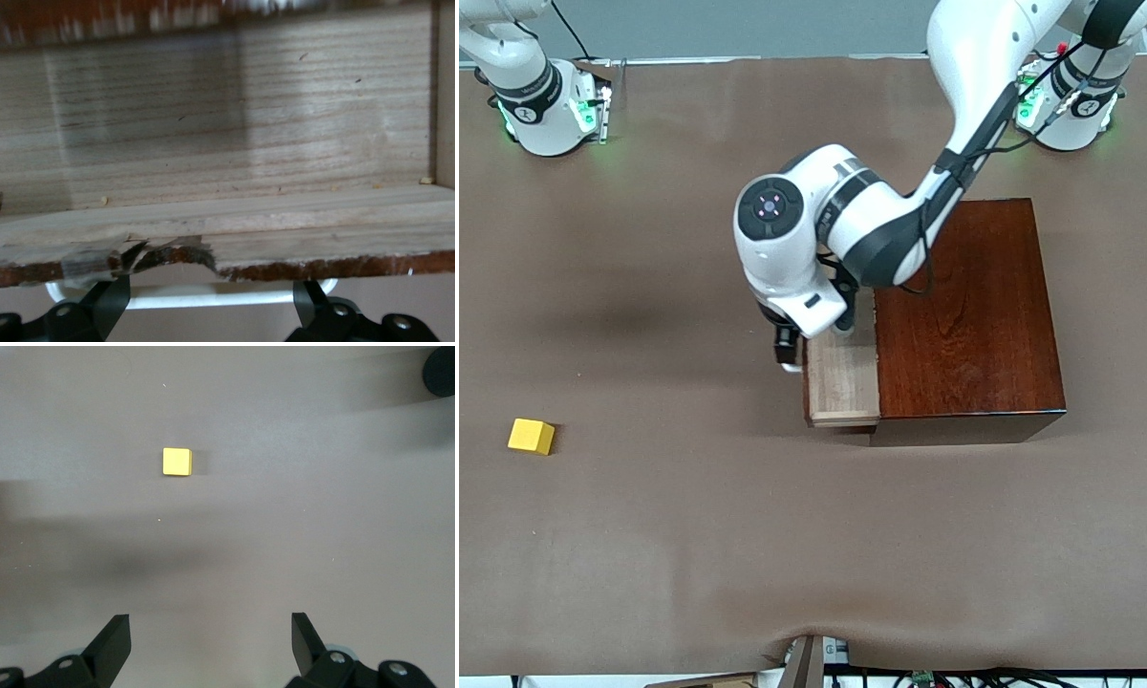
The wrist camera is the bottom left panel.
- the block at pixel (177, 461) alignment move from the gripper axis: Left by 84mm, then up by 125mm
